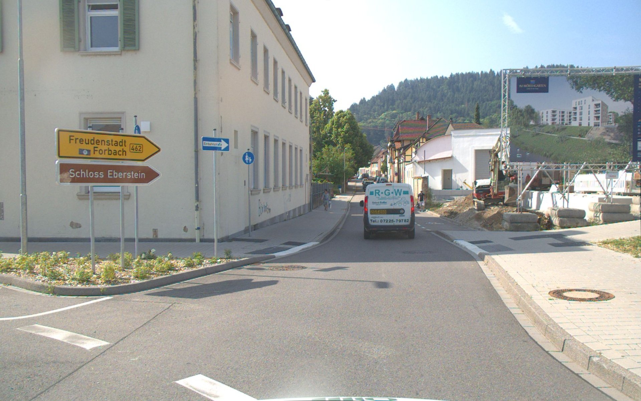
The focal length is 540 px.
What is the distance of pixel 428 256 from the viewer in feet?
41.9

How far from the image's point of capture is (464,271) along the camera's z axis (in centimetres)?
1007

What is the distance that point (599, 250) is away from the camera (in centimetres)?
1141

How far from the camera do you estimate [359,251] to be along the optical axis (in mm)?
14174

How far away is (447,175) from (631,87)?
39.6 m

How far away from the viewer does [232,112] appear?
17257 mm

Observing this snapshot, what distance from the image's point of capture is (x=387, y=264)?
11354 millimetres

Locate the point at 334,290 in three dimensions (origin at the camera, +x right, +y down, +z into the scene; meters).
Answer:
(0.14, 1.38, 8.32)

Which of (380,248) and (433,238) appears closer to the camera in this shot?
(380,248)

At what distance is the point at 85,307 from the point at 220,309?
73.2 inches

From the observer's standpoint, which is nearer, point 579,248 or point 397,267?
point 397,267

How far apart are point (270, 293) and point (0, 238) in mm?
12263

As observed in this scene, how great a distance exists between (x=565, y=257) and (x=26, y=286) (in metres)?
9.79

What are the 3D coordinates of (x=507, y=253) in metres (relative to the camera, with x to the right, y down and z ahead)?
(3.97, 1.17, 11.74)

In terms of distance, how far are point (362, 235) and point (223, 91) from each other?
7.18 metres

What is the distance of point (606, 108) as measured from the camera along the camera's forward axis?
775 inches

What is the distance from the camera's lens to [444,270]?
33.7 ft

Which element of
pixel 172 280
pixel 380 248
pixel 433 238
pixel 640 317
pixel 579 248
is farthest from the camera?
pixel 433 238

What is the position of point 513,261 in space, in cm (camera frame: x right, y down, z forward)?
(364, 118, 1042)

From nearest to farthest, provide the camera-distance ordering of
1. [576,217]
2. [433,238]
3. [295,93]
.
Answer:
[433,238], [576,217], [295,93]

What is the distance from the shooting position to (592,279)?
803cm

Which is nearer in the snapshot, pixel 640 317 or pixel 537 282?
pixel 640 317

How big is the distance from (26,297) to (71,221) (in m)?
8.88
